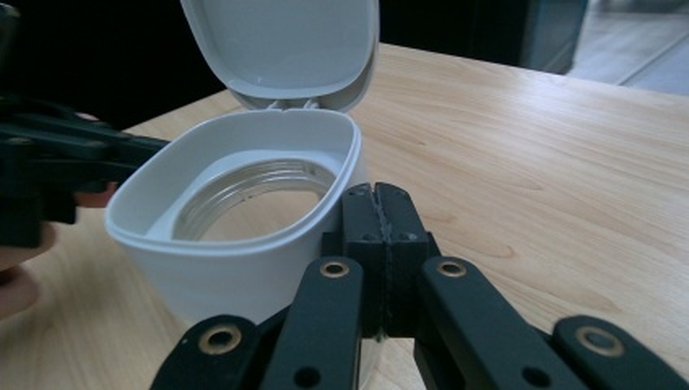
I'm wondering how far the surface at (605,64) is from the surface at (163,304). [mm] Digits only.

2275

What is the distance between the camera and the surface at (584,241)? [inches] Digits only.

8

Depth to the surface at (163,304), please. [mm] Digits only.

206

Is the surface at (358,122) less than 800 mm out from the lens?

Yep.

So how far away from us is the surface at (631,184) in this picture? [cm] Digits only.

22

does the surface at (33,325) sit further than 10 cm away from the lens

Yep.

